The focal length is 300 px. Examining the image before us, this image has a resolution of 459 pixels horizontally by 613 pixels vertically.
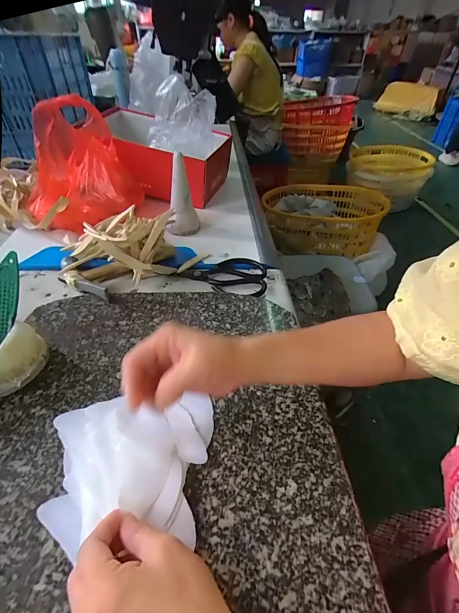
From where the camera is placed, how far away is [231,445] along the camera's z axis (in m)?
0.292

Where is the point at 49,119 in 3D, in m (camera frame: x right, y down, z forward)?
(-0.340, -0.353, 0.563)

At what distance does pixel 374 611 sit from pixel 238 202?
0.690 metres

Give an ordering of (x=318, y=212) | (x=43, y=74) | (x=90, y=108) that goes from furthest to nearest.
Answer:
1. (x=318, y=212)
2. (x=43, y=74)
3. (x=90, y=108)

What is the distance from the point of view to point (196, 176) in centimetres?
65.0

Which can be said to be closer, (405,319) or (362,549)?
(362,549)

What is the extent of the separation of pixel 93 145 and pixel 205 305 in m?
0.422

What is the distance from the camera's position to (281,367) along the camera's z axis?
27.8cm

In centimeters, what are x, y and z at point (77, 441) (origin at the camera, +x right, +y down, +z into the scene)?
(-13.9, 12.4, 27.4)

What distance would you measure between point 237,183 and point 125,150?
0.311 metres

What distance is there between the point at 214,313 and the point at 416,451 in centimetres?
95.7

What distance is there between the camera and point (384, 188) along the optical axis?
2.388 metres

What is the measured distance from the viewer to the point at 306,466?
0.923 ft

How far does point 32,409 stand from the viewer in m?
0.311

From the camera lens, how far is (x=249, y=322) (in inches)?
16.39

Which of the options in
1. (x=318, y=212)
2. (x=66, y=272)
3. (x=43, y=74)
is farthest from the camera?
(x=318, y=212)

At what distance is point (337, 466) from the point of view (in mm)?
282

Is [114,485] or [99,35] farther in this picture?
[99,35]

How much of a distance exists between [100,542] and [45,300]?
375 mm

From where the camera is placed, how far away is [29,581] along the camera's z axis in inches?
8.52

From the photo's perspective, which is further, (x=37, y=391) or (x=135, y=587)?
(x=37, y=391)

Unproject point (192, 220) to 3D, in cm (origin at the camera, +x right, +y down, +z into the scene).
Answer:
(-7.5, -17.2, 60.2)

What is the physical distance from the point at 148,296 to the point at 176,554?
325 millimetres
